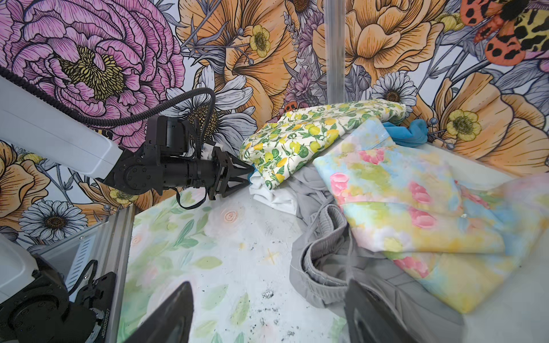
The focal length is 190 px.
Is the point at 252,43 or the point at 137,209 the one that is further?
the point at 137,209

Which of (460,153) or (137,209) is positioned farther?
(137,209)

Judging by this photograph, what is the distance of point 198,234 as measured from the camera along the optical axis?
0.42m

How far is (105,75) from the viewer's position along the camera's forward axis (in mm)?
408

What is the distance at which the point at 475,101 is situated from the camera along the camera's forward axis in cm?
36.5

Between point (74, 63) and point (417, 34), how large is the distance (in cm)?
70.2

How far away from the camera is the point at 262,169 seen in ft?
1.29

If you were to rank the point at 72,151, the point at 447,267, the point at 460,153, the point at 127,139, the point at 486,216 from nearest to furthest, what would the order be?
the point at 447,267 → the point at 72,151 → the point at 486,216 → the point at 460,153 → the point at 127,139

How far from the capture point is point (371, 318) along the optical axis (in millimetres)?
69

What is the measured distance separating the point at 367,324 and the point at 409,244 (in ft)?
0.67

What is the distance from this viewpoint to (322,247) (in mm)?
266

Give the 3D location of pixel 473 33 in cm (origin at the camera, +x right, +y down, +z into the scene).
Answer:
(35.1, -24.0, 33.1)

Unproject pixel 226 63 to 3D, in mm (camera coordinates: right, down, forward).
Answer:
(-109, -283, 491)

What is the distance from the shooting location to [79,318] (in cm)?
25.5

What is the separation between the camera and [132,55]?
0.41 metres

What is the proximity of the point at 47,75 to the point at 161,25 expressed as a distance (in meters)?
0.24

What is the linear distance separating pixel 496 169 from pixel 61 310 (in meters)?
0.74
